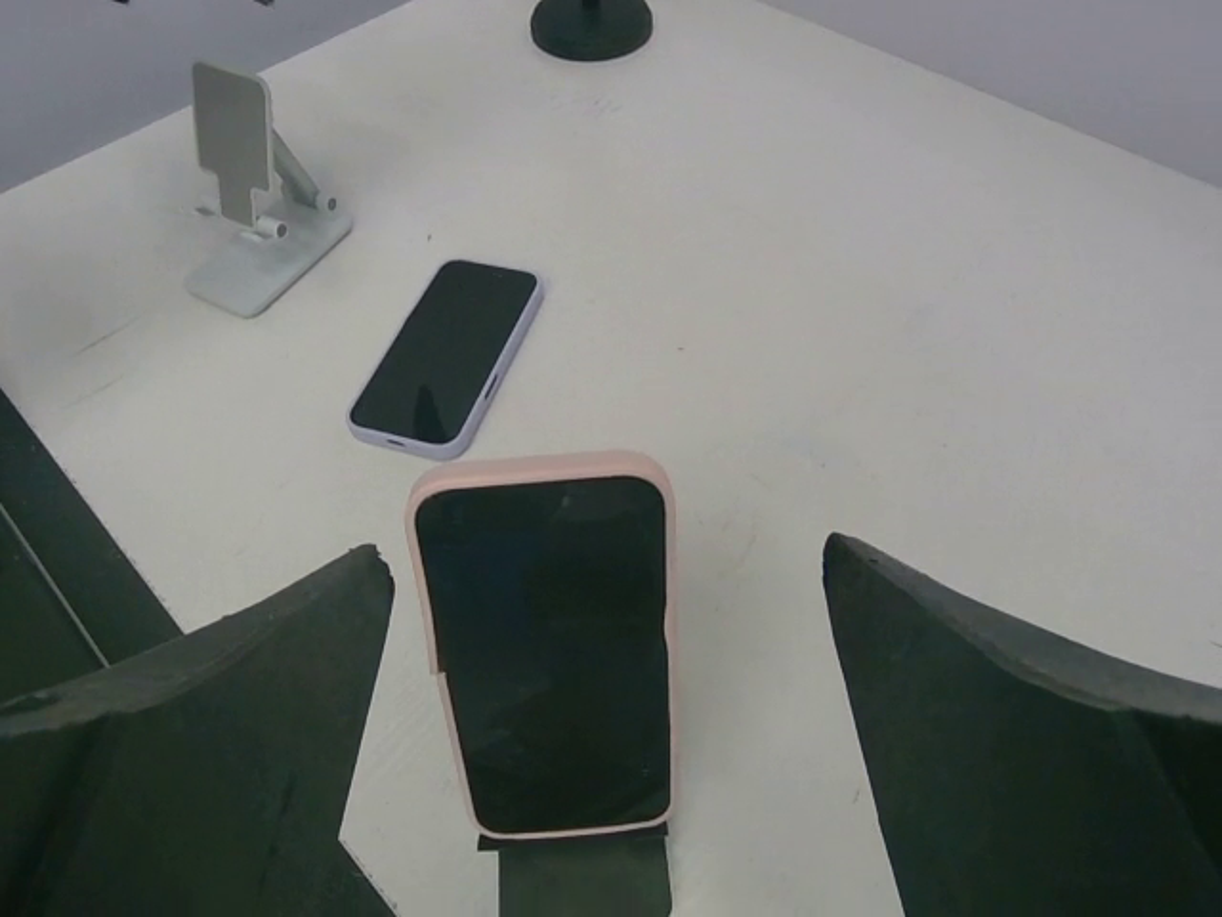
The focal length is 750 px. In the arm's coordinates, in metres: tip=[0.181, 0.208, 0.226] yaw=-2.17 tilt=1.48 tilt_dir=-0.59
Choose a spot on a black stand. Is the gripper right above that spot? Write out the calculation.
Black stand: at (571, 877)
Spot straight below the gripper: (616, 711)
Error right in the picture ≈ -0.020 m
Error up in the picture ≈ -0.038 m
Picture right, in the arm's axes = (cos(yaw), sin(yaw)) = (cos(-2.17), sin(-2.17)) = (-0.564, -0.826)
Picture up, in the arm's axes = (-sin(yaw), cos(yaw)) = (0.826, -0.564)
Move = error right · picture right + error up · picture up = -0.020 · (-0.564, -0.826) + (-0.038) · (0.826, -0.564) = (-0.020, 0.038) m
Target = tip + move = (0.181, 0.208) + (-0.020, 0.038) = (0.161, 0.246) m
Distance to move = √((-0.020)² + 0.038²) = 0.043 m
Lined up (within 0.02 m)? 0.043 ≥ 0.02, so no
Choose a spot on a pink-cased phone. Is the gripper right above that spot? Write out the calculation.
Pink-cased phone: at (548, 640)
Spot straight below the gripper: (616, 711)
Error right in the picture ≈ -0.020 m
Error up in the picture ≈ 0.013 m
Picture right, in the arm's axes = (cos(yaw), sin(yaw)) = (cos(-2.17), sin(-2.17)) = (-0.564, -0.826)
Picture up, in the arm's axes = (-sin(yaw), cos(yaw)) = (0.826, -0.564)
Move = error right · picture right + error up · picture up = -0.020 · (-0.564, -0.826) + 0.013 · (0.826, -0.564) = (0.022, 0.009) m
Target = tip + move = (0.181, 0.208) + (0.022, 0.009) = (0.203, 0.217) m
Distance to move = √(0.022² + 0.009²) = 0.024 m
Lined up (within 0.02 m)? 0.024 ≥ 0.02, so no
